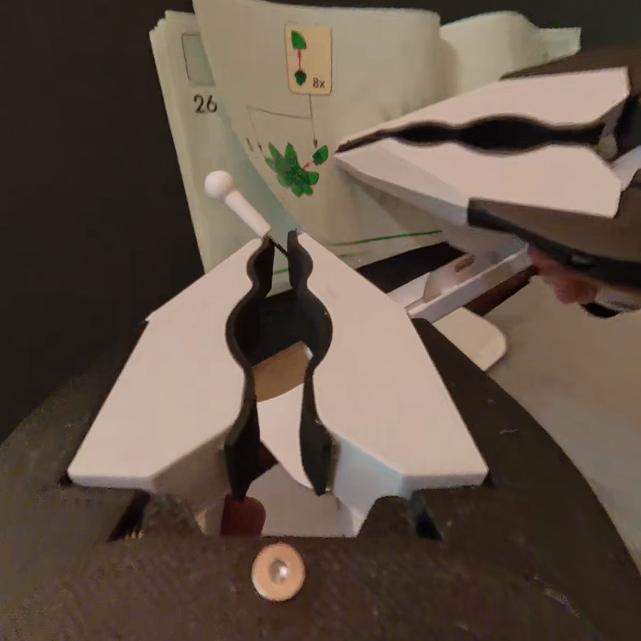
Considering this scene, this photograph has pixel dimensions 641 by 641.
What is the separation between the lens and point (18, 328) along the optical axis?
5.02 inches

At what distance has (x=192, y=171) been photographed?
148mm

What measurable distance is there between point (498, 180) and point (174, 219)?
0.113 m

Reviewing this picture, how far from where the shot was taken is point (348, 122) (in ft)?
0.588

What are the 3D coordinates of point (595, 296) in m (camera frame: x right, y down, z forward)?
(0.117, -0.012, 0.197)

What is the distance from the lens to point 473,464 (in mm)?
71

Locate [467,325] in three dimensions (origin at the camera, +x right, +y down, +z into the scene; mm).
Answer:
(130, 1, 406)

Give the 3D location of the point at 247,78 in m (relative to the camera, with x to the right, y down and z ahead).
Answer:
(-0.027, -0.090, 0.150)

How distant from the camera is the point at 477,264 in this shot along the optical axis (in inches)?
8.97

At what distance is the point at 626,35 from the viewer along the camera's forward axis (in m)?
0.296

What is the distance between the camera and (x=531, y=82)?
159 millimetres

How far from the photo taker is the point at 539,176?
0.473 ft

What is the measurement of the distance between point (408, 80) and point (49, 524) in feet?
0.668

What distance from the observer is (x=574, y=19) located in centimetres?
25.9
